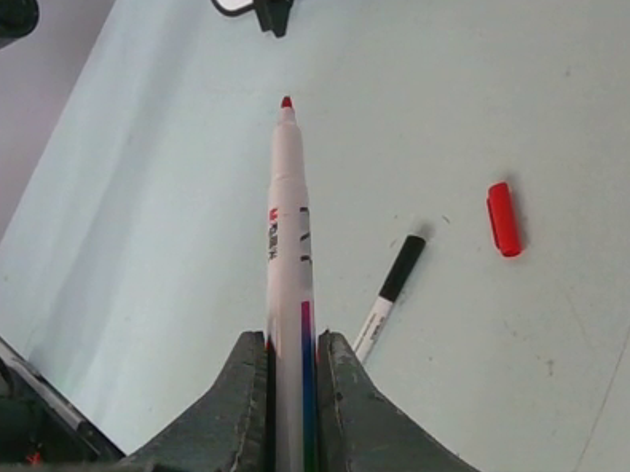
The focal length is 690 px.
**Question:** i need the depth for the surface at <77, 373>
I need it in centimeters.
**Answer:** I'd say 60 centimeters.

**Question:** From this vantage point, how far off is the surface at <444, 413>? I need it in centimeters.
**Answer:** About 37 centimeters from the camera.

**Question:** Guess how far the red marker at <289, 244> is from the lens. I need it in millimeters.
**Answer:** That's 152 millimeters.

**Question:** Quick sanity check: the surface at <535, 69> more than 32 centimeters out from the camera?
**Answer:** yes

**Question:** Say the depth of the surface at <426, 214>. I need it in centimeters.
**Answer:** It's 42 centimeters away.

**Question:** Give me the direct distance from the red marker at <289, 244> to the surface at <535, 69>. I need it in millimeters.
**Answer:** About 307 millimeters.

